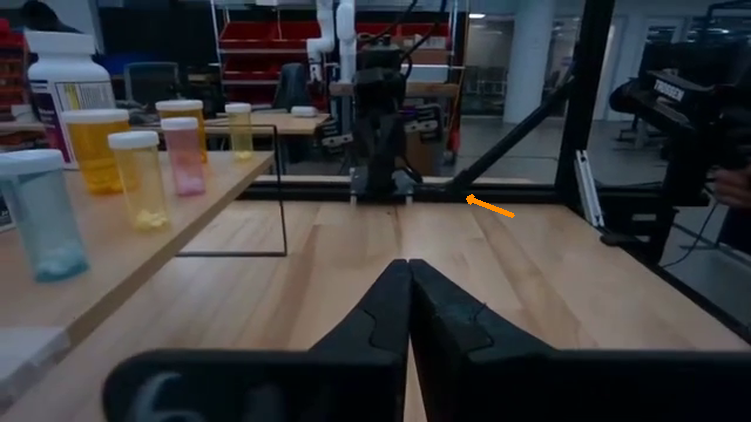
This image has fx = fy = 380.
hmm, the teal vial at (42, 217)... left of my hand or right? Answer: left
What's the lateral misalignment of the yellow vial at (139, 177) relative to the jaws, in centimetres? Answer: 16.0 to the left
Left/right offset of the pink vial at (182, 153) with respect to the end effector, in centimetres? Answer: 16.9 to the left
